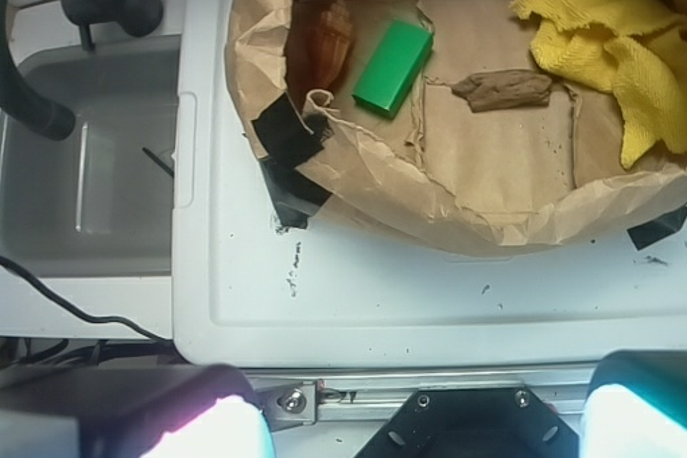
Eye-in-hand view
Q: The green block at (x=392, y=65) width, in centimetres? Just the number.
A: 3.1
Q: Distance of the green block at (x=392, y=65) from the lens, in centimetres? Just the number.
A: 28.5
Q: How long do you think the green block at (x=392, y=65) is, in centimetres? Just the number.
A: 6.5
